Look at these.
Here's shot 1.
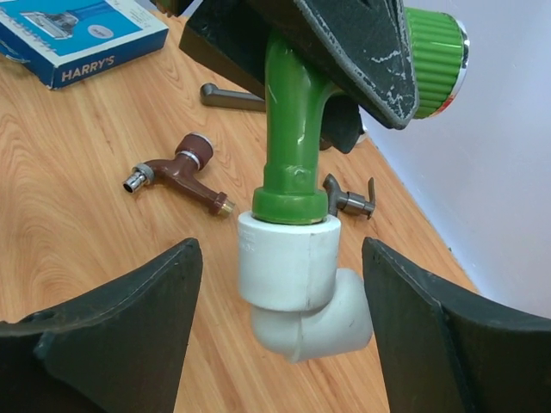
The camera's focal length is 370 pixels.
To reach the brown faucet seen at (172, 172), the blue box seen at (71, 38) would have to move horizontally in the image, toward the right.
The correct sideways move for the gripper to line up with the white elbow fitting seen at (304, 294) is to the right.
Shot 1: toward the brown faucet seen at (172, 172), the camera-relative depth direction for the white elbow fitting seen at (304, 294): farther
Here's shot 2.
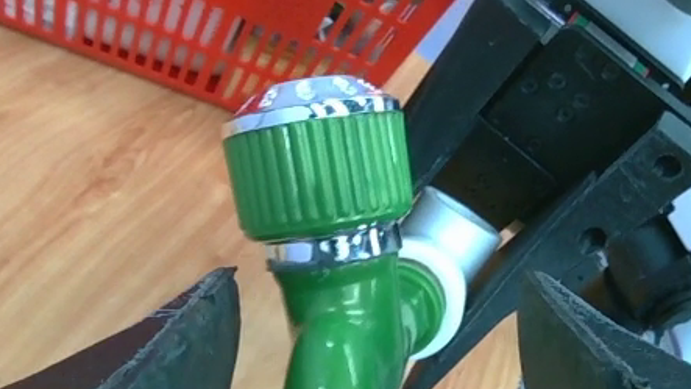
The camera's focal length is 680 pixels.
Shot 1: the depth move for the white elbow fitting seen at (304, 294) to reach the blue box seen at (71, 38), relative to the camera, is farther
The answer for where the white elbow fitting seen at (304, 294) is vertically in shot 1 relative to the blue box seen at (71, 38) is down.
